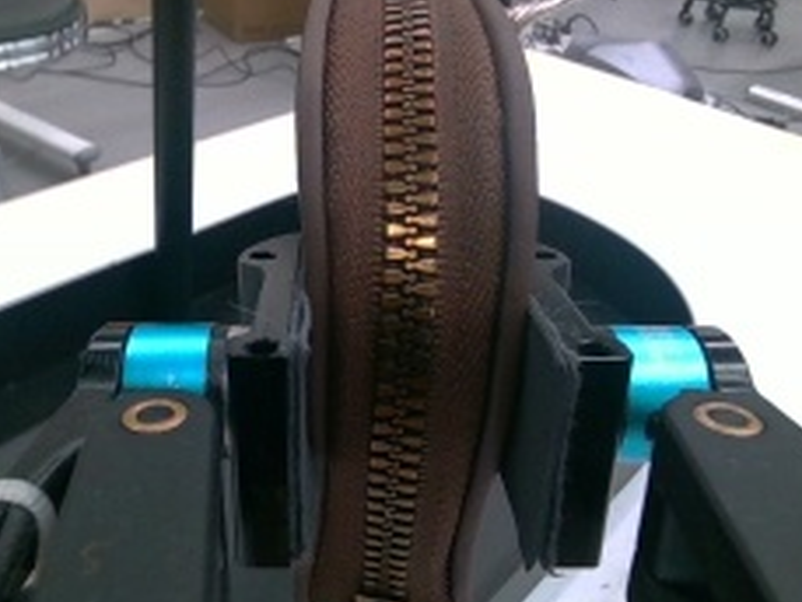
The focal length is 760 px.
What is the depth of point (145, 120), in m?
1.908
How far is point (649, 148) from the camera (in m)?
0.441
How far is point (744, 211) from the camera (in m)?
0.385
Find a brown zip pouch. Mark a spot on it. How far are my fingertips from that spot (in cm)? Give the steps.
Where the fingertips would meet: pixel (394, 344), depth ≈ 11.4 cm
Brown zip pouch: pixel (415, 78), depth ≈ 8.4 cm
Ahead = object depth − fingertip depth = 8.4 − 11.4 = -3.0 cm
Right of the fingertips ≈ 0.0 cm
Down from the fingertips ≈ -3.1 cm
Straight-line distance = √(ahead² + right² + down²) = √((-3.0)² + 0.0² + (-3.1)²) = 4.3 cm
